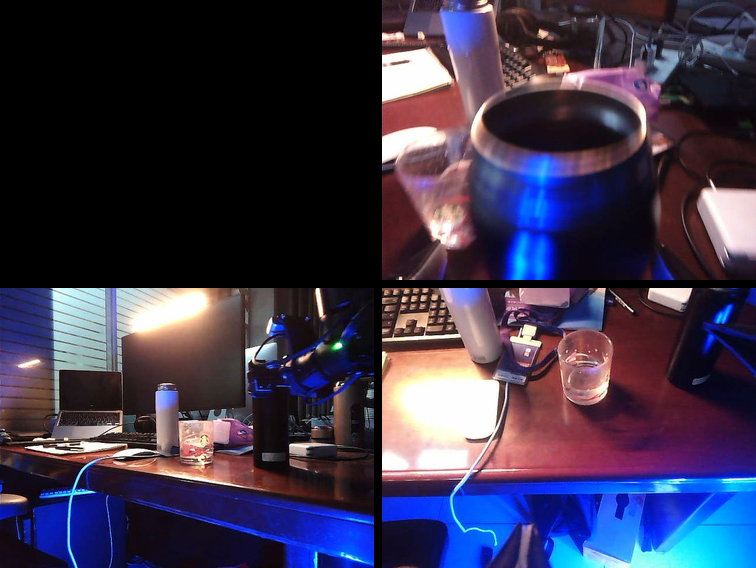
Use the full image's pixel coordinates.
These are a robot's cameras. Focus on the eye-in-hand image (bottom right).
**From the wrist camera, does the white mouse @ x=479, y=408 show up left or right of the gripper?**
Left

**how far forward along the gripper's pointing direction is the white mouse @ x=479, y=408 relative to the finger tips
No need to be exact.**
365 millimetres

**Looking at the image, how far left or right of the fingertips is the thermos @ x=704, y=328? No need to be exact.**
196 millimetres to the right

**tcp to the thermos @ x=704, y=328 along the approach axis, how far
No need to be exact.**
336 millimetres

